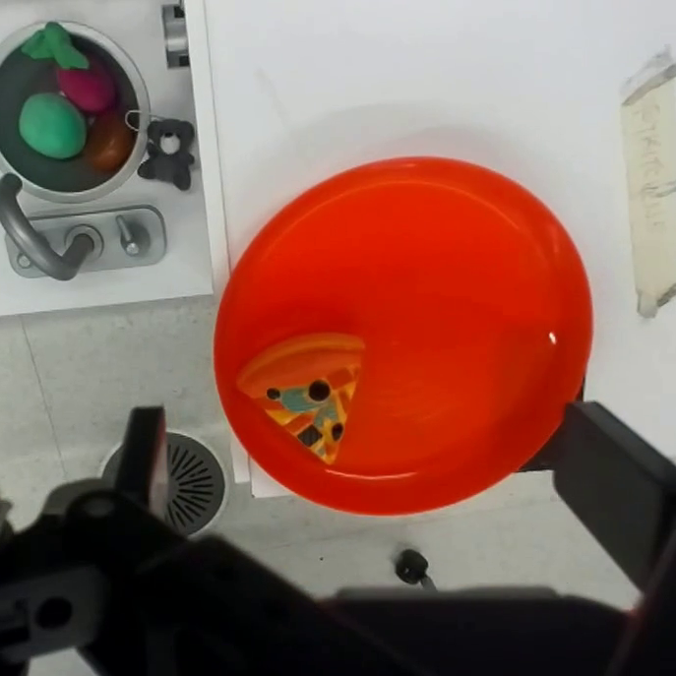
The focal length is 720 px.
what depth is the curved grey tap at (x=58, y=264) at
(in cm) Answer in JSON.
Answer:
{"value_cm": 58.5}
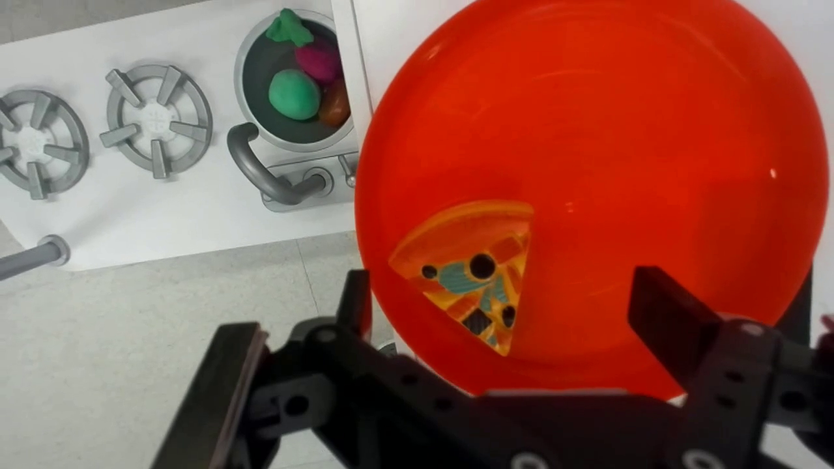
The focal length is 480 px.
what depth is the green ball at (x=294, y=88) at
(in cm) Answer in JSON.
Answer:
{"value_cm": 59.6}
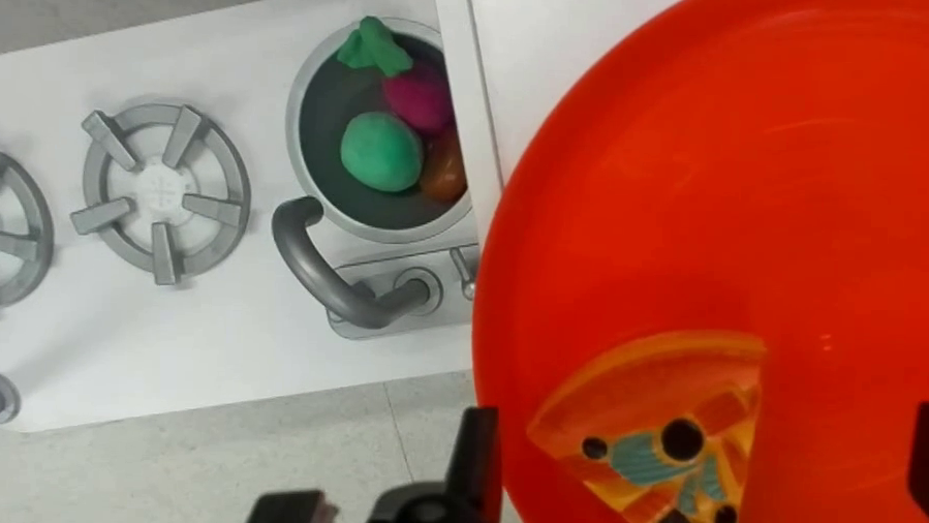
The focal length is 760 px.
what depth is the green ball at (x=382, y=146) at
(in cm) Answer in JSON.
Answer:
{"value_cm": 59.4}
